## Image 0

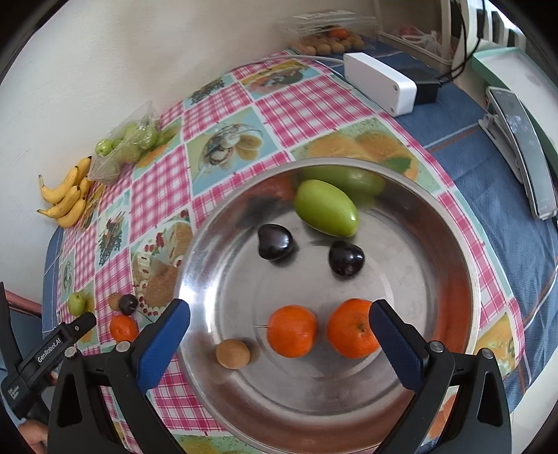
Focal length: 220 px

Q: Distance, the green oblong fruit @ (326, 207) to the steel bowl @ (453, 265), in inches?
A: 4.1
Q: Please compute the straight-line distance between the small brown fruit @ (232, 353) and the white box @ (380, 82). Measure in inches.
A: 12.2
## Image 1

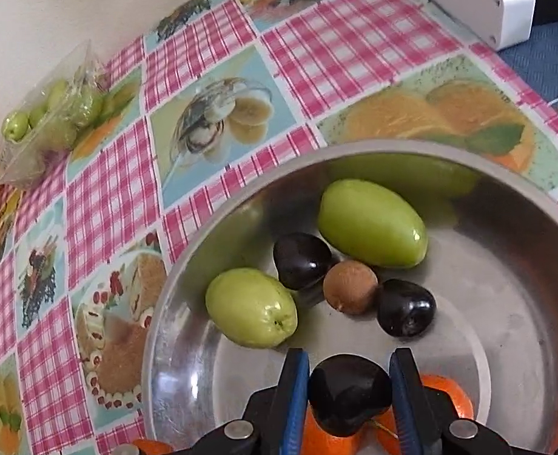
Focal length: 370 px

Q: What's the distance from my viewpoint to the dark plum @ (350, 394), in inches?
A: 4.0
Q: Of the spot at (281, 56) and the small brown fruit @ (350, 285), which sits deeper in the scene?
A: spot at (281, 56)
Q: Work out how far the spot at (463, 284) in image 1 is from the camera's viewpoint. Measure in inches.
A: 6.1
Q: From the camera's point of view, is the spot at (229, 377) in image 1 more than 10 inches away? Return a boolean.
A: False
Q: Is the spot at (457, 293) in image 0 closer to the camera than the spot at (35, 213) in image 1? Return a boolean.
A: True
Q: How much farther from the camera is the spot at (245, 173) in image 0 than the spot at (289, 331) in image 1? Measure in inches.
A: 2.1
